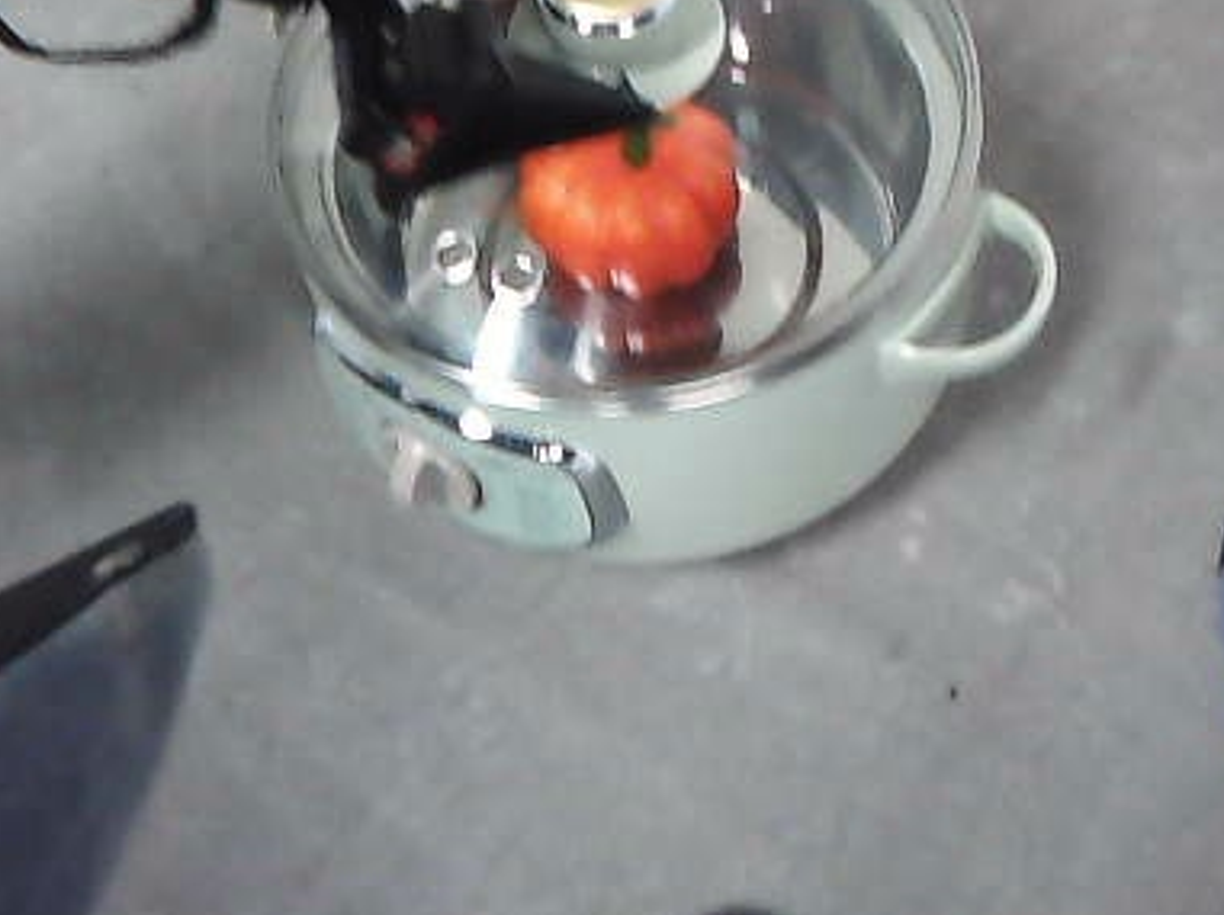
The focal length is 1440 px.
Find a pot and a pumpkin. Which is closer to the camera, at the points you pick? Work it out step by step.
Pot: pixel (727, 467), depth ≈ 46.0 cm
Pumpkin: pixel (634, 203), depth ≈ 50.8 cm
Comparison: 46.0 < 50.8
Answer: pot
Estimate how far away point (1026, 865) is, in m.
0.48
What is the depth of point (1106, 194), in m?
0.63
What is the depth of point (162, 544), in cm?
11.6
